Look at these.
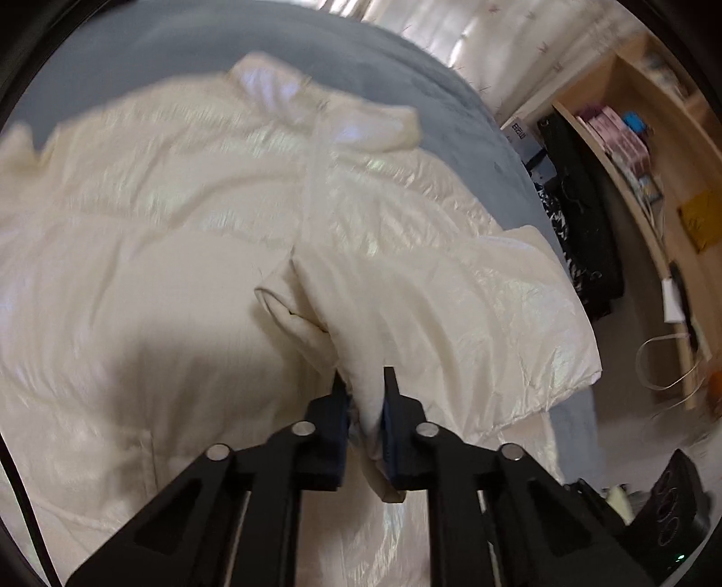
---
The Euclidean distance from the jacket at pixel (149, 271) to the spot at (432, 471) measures 7 inches.
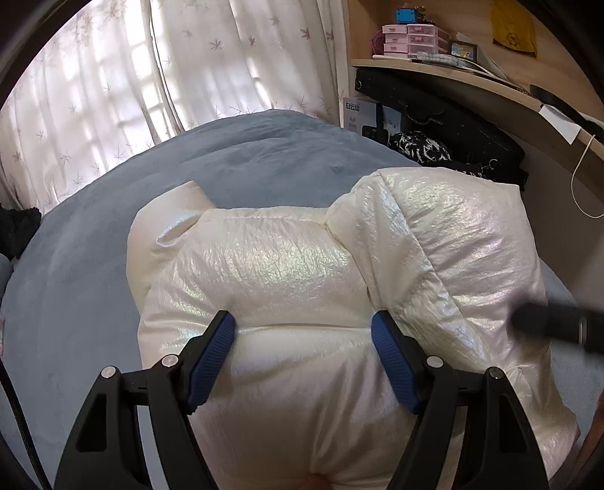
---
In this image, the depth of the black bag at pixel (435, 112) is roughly 24 inches.
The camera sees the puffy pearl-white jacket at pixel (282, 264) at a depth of 5 inches.
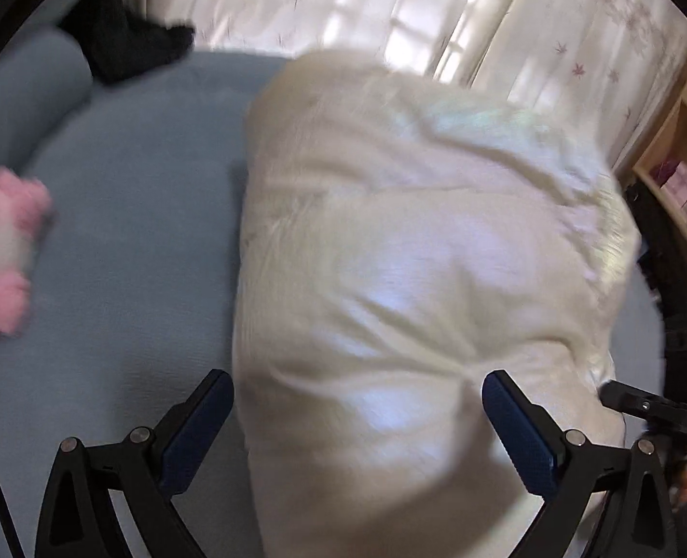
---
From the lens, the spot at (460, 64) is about 30 inches away.
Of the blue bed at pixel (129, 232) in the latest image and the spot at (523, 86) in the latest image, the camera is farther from the spot at (523, 86) in the latest image.
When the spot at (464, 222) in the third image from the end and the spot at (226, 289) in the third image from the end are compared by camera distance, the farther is the spot at (464, 222) in the third image from the end.
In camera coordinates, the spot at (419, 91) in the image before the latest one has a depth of 24 inches.
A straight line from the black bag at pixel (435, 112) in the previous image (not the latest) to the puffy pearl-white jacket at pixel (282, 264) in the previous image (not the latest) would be 33 inches long.
